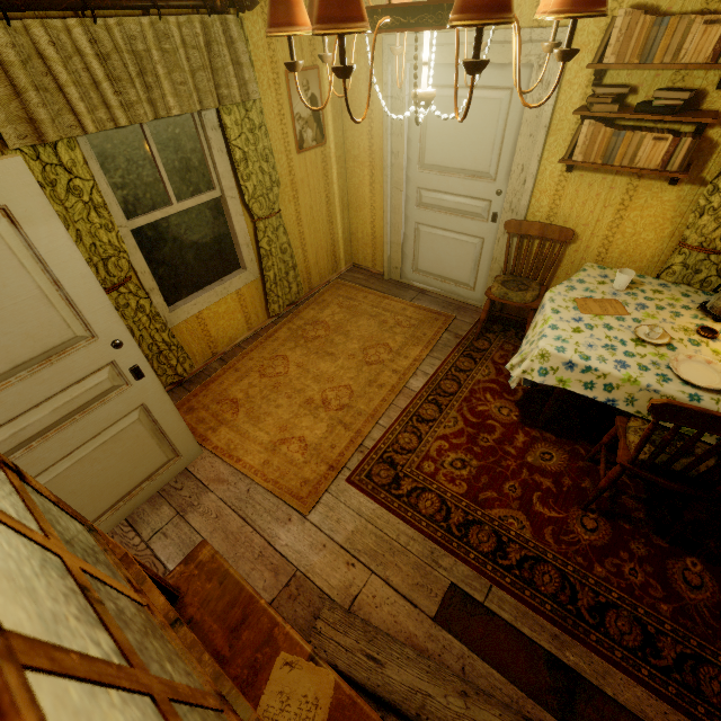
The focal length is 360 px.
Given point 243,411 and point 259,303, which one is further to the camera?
point 259,303

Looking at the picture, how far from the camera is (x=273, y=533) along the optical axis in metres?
2.39

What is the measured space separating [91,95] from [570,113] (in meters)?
3.16

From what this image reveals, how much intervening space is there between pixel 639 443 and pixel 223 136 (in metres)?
3.53

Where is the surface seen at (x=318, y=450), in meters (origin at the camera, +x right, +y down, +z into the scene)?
(-0.33, 0.70, 2.82)

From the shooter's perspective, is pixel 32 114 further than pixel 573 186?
No

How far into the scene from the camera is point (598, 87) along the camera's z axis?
2.37 meters

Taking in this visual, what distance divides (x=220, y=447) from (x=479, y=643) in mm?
2162

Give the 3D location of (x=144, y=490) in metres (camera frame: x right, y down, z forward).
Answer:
(-1.51, 0.91, 2.53)

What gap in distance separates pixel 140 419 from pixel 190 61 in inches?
93.3

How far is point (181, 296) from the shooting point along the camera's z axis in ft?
10.6

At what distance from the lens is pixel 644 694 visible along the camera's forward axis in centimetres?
175

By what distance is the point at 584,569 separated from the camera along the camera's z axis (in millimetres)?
2139

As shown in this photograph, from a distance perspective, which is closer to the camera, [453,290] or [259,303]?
[259,303]

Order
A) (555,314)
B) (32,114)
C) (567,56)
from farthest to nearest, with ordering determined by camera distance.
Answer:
(555,314)
(32,114)
(567,56)

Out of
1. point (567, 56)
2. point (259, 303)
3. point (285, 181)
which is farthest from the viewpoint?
point (259, 303)

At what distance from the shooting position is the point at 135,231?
272cm

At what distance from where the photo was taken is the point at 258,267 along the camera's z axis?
3674 mm

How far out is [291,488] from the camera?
260 cm

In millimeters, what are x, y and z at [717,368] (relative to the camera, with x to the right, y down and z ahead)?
(2038, 48, 2061)

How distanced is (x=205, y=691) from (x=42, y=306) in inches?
70.5

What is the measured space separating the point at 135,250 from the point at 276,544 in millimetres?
2328

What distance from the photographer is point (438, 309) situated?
4145 mm
